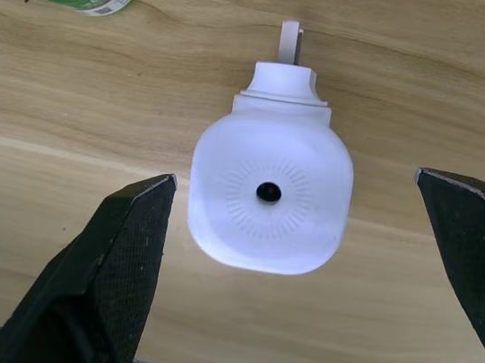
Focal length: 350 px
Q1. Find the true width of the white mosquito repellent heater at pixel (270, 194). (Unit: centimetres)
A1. 4.5 cm

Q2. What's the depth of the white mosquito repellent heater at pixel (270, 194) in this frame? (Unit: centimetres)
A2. 10.7 cm

